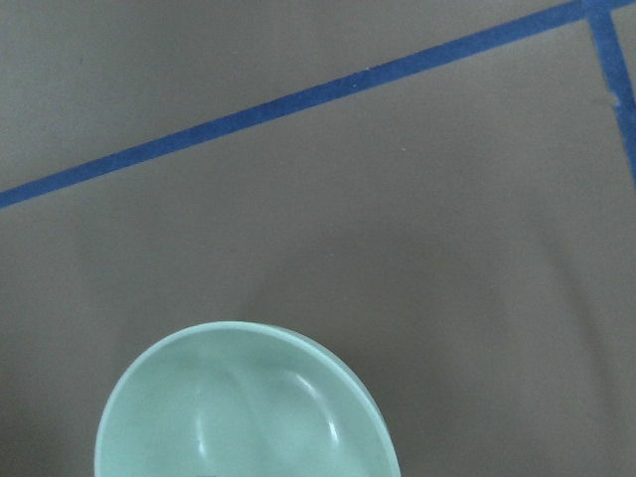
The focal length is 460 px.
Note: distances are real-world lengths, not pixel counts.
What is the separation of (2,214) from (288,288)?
19.1 cm

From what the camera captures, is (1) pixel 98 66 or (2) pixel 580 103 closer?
(2) pixel 580 103

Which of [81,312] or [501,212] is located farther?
[81,312]

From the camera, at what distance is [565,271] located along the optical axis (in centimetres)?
21.0

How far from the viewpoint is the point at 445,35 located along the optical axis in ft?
0.730

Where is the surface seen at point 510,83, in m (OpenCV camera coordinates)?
(0.090, -0.072, 0.215)

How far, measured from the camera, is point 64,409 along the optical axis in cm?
27.3

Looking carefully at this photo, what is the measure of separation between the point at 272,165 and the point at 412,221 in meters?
0.079

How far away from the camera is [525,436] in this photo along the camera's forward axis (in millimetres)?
214

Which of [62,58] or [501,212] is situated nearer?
[501,212]

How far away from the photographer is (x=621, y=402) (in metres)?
0.205

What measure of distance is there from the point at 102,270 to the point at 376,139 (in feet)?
0.568

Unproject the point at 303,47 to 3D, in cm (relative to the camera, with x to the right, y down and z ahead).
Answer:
(-0.8, -9.9, 23.9)

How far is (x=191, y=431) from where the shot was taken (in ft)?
0.768

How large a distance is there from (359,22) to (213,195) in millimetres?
118

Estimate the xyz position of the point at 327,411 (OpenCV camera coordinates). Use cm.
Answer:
(0.4, 8.6, 22.7)

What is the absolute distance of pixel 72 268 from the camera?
10.74 inches

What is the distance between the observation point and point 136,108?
26.3cm

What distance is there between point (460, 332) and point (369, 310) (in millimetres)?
45

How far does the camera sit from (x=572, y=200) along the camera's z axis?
0.686ft

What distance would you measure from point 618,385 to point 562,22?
16.6cm
